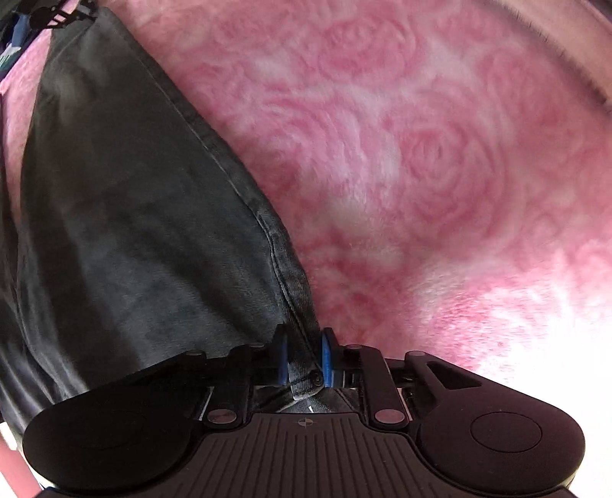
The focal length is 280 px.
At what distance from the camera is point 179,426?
0.166ft

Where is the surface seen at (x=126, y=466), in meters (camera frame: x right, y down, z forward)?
(-0.033, 0.037, 0.036)

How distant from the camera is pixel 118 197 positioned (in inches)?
6.73

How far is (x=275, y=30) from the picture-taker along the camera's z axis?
0.682 ft

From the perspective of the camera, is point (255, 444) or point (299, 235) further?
point (299, 235)

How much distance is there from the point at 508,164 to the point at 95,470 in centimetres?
28.8

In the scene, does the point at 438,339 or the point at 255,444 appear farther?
the point at 438,339

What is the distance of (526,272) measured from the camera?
0.590 ft

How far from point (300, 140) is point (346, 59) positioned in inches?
3.76

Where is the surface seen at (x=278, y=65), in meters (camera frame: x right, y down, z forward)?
(-0.020, -0.178, 0.206)

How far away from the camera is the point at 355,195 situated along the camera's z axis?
196 millimetres

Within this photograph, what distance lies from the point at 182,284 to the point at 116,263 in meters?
0.05

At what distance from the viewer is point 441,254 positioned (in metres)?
0.19

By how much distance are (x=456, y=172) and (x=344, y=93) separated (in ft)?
0.36

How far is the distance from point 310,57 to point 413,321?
0.23 meters

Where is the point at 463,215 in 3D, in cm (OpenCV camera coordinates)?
(11.9, -3.9, 18.6)

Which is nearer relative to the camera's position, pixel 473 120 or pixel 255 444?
pixel 255 444

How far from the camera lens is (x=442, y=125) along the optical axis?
19.0 centimetres

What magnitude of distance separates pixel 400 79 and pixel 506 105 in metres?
0.10

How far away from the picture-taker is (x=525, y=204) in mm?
180

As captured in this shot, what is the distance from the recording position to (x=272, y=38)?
0.682ft
